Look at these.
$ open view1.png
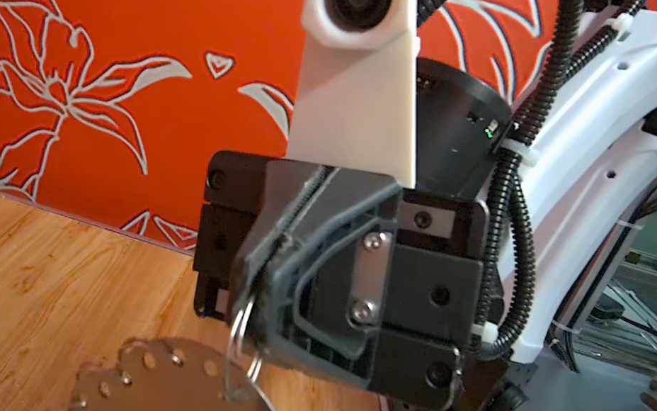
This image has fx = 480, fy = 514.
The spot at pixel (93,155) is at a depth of 0.712 meters.
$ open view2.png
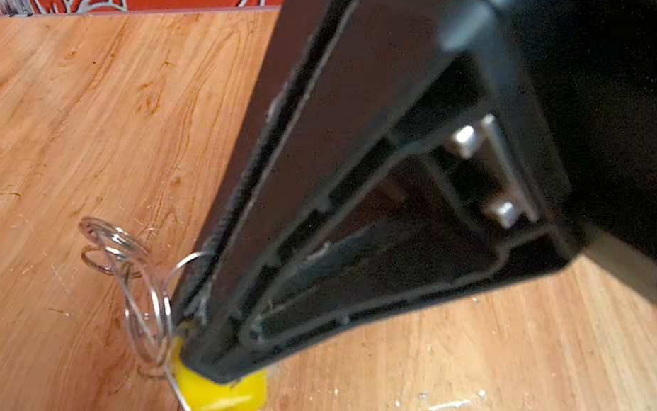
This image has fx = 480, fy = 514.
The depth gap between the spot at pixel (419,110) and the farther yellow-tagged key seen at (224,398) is 0.036 meters.
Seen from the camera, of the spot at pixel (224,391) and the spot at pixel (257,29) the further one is the spot at pixel (257,29).
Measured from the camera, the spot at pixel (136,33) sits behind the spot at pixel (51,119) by 0.102 meters.
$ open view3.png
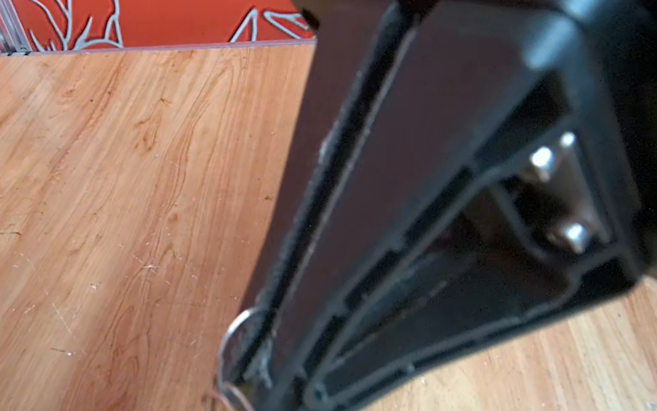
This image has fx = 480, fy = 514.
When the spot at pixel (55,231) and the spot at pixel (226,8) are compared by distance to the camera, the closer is the spot at pixel (55,231).
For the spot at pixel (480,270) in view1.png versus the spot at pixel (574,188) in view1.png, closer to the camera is the spot at pixel (480,270) in view1.png.
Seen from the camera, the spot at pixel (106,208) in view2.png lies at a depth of 0.345 meters.
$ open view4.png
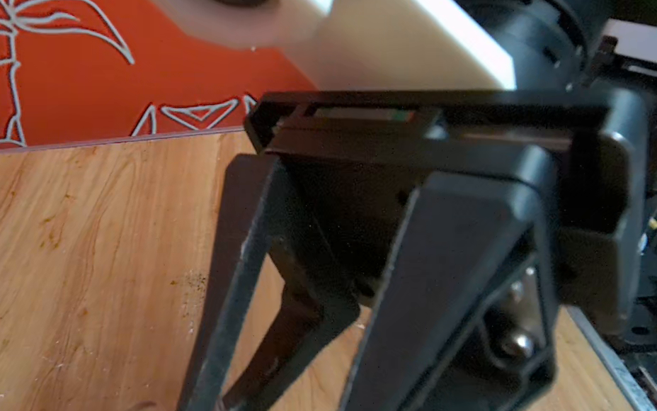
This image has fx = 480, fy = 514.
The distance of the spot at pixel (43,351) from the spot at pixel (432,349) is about 0.346 meters.
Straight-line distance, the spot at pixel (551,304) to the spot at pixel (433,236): 0.037 meters.
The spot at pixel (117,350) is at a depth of 0.340 meters.
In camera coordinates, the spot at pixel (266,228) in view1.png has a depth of 0.117 meters.
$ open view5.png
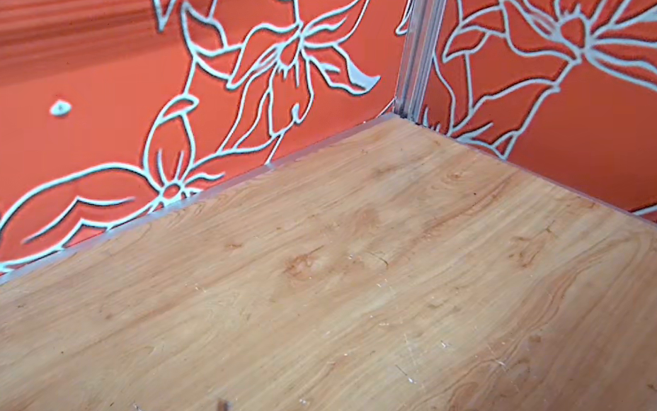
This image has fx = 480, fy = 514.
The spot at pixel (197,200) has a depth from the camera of 0.561 meters.
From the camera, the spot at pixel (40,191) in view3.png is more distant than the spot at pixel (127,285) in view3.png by 0.064 meters.
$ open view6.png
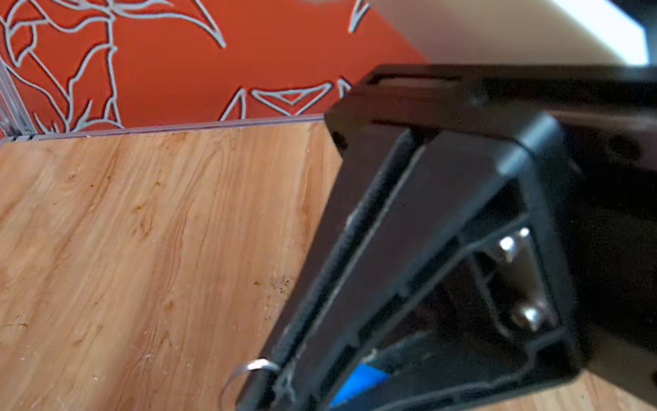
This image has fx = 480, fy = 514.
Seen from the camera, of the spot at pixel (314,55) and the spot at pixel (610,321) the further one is the spot at pixel (314,55).
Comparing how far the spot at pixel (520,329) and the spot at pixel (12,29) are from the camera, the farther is the spot at pixel (12,29).
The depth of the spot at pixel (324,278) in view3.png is 0.083 meters.
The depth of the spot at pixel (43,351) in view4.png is 0.333 meters.
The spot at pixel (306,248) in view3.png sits 0.090 meters from the camera.
